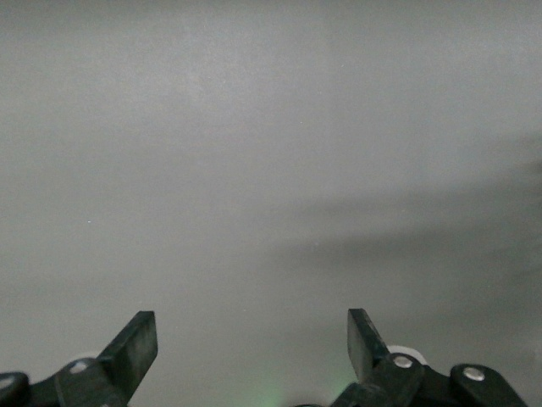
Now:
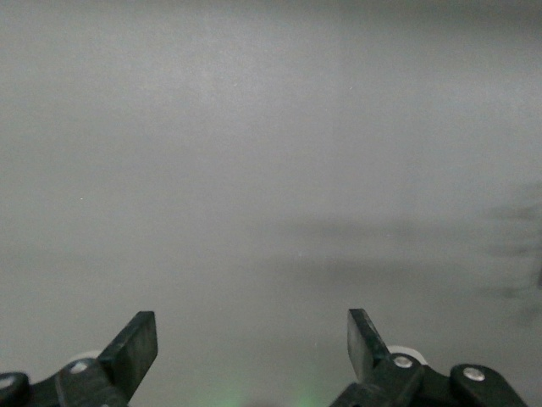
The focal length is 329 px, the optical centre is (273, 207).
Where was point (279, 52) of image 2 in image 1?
[263, 41]
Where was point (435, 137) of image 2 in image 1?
[437, 103]
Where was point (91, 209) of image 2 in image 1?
[101, 229]
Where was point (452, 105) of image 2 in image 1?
[450, 66]
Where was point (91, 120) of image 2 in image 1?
[85, 142]
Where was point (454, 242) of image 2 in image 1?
[470, 206]
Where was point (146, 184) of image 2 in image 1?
[151, 196]
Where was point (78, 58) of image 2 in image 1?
[61, 80]
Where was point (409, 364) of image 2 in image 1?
on the gripper
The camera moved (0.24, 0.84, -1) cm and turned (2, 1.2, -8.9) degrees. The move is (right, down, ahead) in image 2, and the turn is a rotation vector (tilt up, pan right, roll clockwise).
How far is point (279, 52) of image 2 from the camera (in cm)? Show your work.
In image 1: (263, 41)
Lens distortion: small
Corrected for the turn = (263, 41) rotated by (-2, -1.2, 8.9) degrees = (281, 55)
Parallax in y = 55 - 52 = 3 px, too small to triangulate
Estimated depth ~ 52.0 cm
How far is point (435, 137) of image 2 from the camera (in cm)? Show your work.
In image 1: (437, 103)
Lens distortion: small
Corrected for the turn = (437, 103) rotated by (-2, -1.2, 8.9) degrees = (440, 142)
Parallax in x = 440 - 435 = 5 px, too small to triangulate
Estimated depth ~ 54.1 cm
